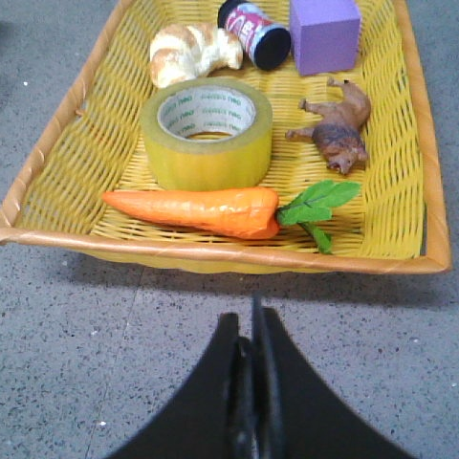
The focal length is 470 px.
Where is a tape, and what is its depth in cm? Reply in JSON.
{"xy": [226, 110], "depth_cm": 42.6}
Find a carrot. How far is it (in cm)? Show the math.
Position in the image: (238, 212)
Opposite edges: (124, 212), (274, 212)
Apparent size = 274 - 124 = 150 px
Real size ≈ 11.7 cm
Depth = focal length · real size / apparent size = 470 · 11.7 / 150 = 36.7 cm
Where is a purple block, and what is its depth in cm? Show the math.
Position in the image: (325, 28)
Opposite edges: (292, 37), (358, 37)
Apparent size = 358 - 292 = 66 px
Real size ≈ 6.5 cm
Depth = focal length · real size / apparent size = 470 · 6.5 / 66 = 46.3 cm
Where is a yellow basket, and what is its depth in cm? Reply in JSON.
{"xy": [391, 229], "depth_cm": 33.0}
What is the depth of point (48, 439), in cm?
28.2
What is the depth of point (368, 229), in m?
0.355
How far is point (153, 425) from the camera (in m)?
0.069
